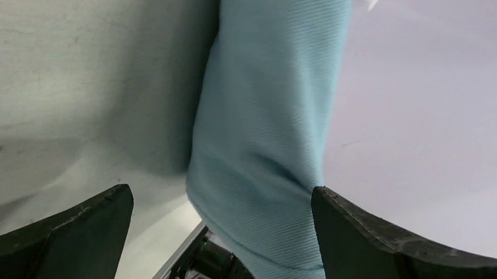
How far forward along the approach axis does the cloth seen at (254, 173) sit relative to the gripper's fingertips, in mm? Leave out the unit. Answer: 22
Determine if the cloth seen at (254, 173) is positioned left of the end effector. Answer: no
